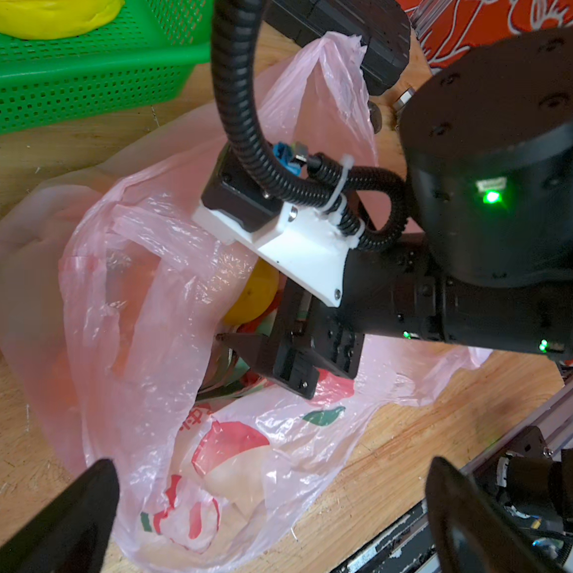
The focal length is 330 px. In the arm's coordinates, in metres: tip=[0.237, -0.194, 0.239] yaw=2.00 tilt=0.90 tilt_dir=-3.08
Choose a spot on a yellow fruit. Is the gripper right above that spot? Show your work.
Yellow fruit: pixel (19, 23)
Spot straight below the gripper: (173, 444)
Offset right in the picture ≈ -0.163 m
Offset up in the picture ≈ 0.333 m
Picture right, in the arm's axes = (cos(yaw), sin(yaw)) = (cos(2.00), sin(2.00)) = (-0.416, 0.909)
Picture up, in the arm's axes = (-sin(yaw), cos(yaw)) = (-0.909, -0.416)
Move = offset right * picture right + offset up * picture up = -0.163 * (-0.416, 0.909) + 0.333 * (-0.909, -0.416) = (-0.235, -0.287) m
Goal = tip + move = (0.237, -0.194) + (-0.235, -0.287) = (0.002, -0.481) m
Distance to move = sqrt((-0.235)^2 + (-0.287)^2) = 0.371 m
Lined up (within 0.02 m)? 0.371 >= 0.02, so no
